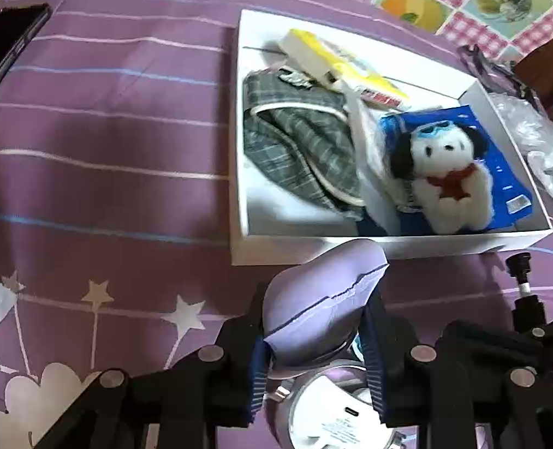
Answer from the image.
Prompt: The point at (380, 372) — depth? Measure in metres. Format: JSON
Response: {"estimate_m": 0.076}

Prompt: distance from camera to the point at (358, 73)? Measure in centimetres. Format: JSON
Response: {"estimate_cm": 20.1}

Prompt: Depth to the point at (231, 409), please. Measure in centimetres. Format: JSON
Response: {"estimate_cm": 6.9}

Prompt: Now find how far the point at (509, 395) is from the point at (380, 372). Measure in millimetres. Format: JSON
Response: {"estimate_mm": 33}

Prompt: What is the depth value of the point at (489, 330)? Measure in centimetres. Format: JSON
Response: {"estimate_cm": 12.9}

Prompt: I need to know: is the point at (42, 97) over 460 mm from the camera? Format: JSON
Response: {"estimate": false}

